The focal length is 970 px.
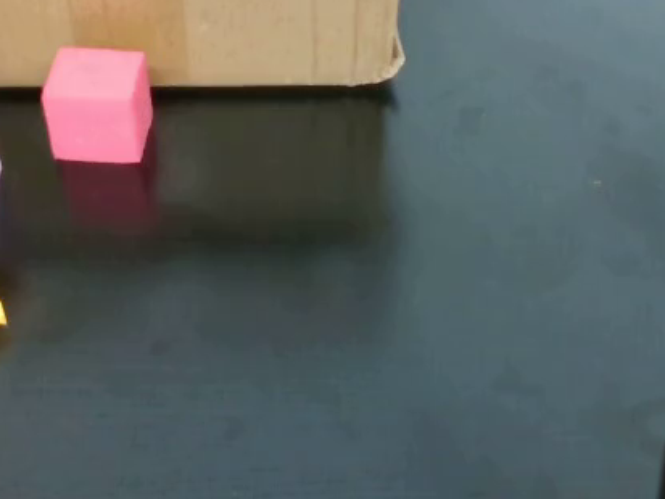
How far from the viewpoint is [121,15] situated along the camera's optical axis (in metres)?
0.439

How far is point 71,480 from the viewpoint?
0.317 m

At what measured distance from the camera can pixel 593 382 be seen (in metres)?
0.353

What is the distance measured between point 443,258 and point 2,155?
0.654 ft

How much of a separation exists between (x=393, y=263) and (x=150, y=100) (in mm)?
142

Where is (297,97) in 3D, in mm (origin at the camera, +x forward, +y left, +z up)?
(474, 17, 74)

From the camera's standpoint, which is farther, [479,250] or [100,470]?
[479,250]

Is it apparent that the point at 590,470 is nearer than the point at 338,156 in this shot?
Yes

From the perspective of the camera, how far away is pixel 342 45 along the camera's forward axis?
0.459 m

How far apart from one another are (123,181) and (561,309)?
0.193 meters

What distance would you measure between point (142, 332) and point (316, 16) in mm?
173

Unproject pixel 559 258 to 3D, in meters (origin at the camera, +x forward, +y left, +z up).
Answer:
(0.398, -0.093, -0.004)

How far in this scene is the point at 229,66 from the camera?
1.520 feet

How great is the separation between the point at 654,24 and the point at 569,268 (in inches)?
8.07

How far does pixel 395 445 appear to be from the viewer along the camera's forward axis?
1.084ft

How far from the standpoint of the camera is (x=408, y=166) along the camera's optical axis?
43.9 cm

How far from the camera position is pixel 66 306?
1.216ft

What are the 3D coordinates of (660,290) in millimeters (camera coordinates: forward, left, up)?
(387, -130, -16)

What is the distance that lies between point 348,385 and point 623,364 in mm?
102

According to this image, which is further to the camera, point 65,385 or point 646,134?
point 646,134

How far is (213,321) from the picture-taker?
36.8 cm
